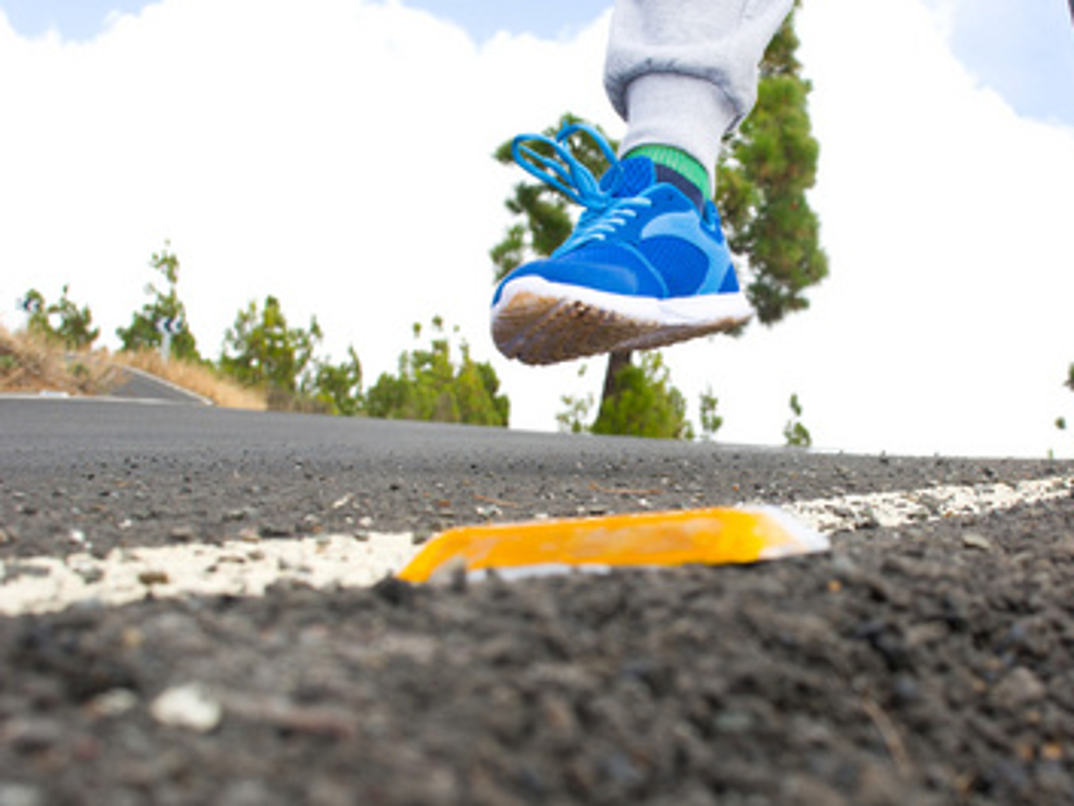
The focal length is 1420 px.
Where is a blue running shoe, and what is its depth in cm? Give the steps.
Pixel: (616, 266)
Edge pixels: (500, 284), (725, 250)
Size in the image = sqrt((725 - 500)**2 + (284 - 250)**2) = 228 px
True size ~ 21.2 cm
Depth = focal length * true size / size in the image = 1420 * 21.2 / 228 = 132.0 cm
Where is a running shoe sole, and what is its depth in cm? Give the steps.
Pixel: (600, 320)
Edge pixels: (491, 323), (749, 317)
Size in the image = sqrt((749 - 491)**2 + (323 - 317)**2) = 258 px
True size ~ 23.6 cm
Depth = focal length * true size / size in the image = 1420 * 23.6 / 258 = 129.9 cm
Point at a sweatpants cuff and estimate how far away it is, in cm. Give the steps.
Pixel: (679, 117)
Edge pixels: (628, 101), (728, 129)
Size in the image = sqrt((728 - 628)**2 + (129 - 101)**2) = 104 px
True size ~ 9.7 cm
Depth = focal length * true size / size in the image = 1420 * 9.7 / 104 = 132.4 cm
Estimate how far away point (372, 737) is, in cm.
62.5
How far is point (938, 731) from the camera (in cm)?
68.7
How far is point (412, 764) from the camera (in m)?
0.61
